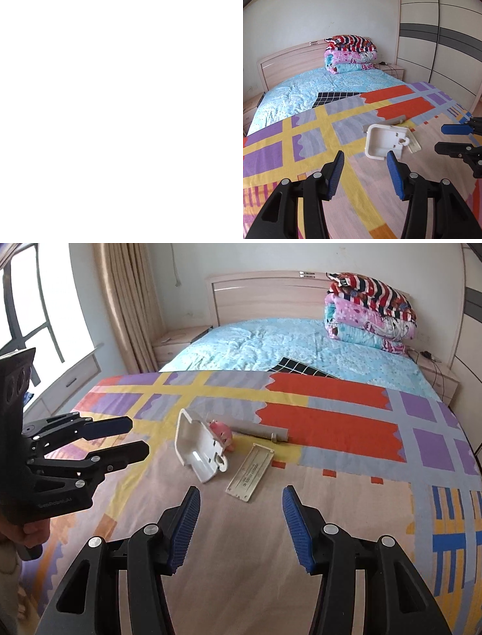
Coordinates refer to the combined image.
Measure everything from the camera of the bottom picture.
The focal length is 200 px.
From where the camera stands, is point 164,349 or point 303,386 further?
point 164,349

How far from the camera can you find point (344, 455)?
0.157 metres

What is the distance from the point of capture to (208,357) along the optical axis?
0.922 metres

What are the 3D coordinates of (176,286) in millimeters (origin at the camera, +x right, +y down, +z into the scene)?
(-535, -1261, 1228)

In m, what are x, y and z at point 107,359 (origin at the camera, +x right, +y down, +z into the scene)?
(-0.968, -0.580, 1.120)

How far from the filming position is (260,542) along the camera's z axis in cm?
12.2

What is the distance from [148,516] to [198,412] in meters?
0.126

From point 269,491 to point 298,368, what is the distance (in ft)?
2.149

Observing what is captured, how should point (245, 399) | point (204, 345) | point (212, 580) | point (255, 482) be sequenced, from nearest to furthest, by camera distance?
point (212, 580), point (255, 482), point (245, 399), point (204, 345)

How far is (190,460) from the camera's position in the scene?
175 mm

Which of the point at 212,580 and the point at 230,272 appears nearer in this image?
the point at 212,580

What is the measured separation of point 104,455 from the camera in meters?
0.115

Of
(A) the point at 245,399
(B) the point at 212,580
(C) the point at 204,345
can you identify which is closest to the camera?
(B) the point at 212,580

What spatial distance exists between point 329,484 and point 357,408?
0.346 ft

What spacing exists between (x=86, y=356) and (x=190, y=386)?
1272mm

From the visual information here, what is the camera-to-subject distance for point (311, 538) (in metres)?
0.068

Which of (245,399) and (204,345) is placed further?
(204,345)

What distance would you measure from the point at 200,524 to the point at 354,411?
189 millimetres

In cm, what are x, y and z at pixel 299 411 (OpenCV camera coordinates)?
(6.1, -2.9, 20.2)

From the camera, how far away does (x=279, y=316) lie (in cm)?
125.0

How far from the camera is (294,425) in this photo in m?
0.188

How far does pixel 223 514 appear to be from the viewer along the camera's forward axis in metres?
0.140

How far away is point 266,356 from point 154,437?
2.462 feet
